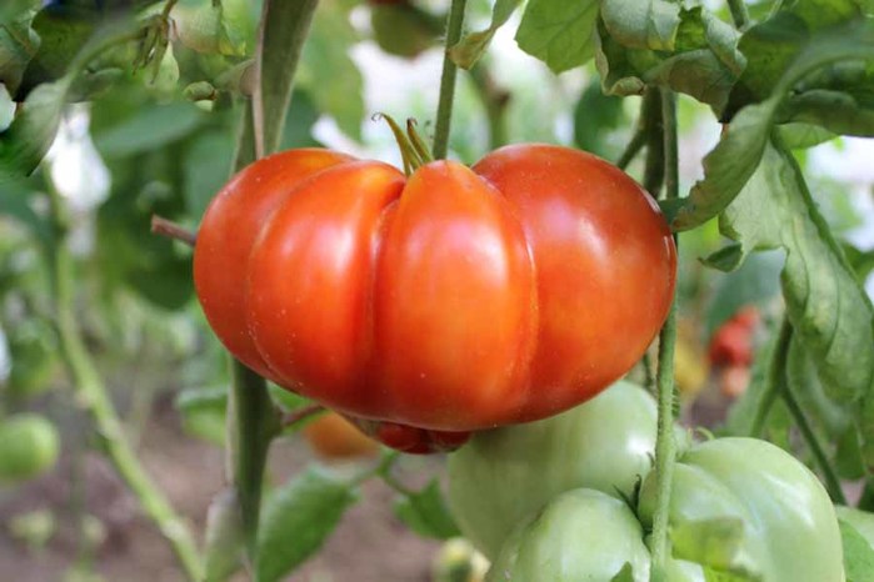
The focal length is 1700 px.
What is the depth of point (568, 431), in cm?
45.4
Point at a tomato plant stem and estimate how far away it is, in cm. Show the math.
Location: (813, 445)
Edge pixels: (782, 374), (843, 503)
Apparent size = sqrt((843 - 782)^2 + (503 - 374)^2) = 143 px
Real size ≈ 4.1 cm
Distance = focal length * real size / apparent size = 1700 * 4.1 / 143 = 48.7 cm
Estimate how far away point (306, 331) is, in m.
0.387
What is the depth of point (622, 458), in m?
0.445
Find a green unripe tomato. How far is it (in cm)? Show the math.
Location: (552, 461)
Edge pixels: (452, 508), (654, 414)
Apparent size = sqrt((654 - 452)^2 + (508 - 414)^2) = 223 px
Real size ≈ 6.0 cm
Distance = focal length * real size / apparent size = 1700 * 6.0 / 223 = 45.7 cm
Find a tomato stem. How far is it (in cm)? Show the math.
Location: (103, 401)
Edge pixels: (46, 180), (189, 577)
Apparent size = sqrt((189 - 46)^2 + (577 - 180)^2) = 422 px
Real size ≈ 20.9 cm
Distance = focal length * real size / apparent size = 1700 * 20.9 / 422 = 84.2 cm
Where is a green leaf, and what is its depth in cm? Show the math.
Location: (667, 50)
Edge pixels: (598, 35), (743, 66)
Apparent size = sqrt((743 - 598)^2 + (66 - 35)^2) = 148 px
Real size ≈ 3.4 cm
Distance = focal length * real size / apparent size = 1700 * 3.4 / 148 = 39.1 cm
